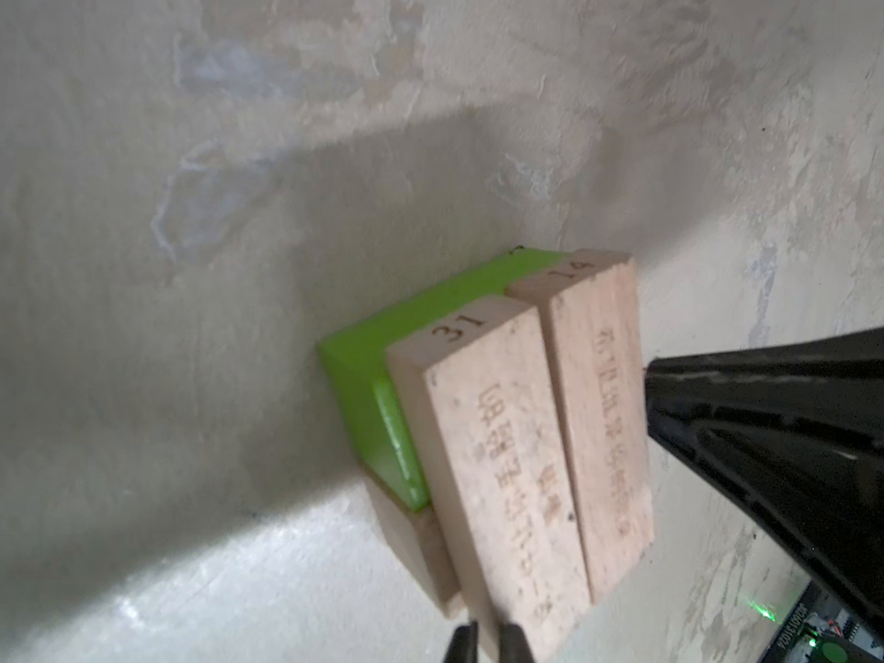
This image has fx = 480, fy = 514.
6 centimetres wide hole, the tan block near (x=472, y=374) pass or not
Answer in JSON.
Answer: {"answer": true}
Roughly how far is the lime-green brick near (x=363, y=383) from the tan block near (x=472, y=374) in the actual scene in centimetres? Answer in JSON.
Answer: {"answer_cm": 2.3}
Tell me how long the tan block near (x=472, y=374) is, end to end. (Unit: centimetres) Answer in JSON.
Answer: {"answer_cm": 7.4}
